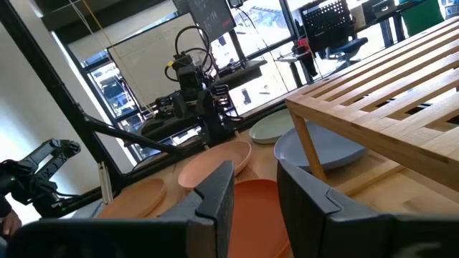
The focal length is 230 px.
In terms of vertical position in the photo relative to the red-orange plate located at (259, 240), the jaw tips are further up.
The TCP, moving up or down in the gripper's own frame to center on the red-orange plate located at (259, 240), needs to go 8.1in down.
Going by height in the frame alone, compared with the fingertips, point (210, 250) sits lower.
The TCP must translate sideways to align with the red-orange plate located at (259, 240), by 1.0in to the right.
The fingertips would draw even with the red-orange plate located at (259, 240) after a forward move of 6.2in.
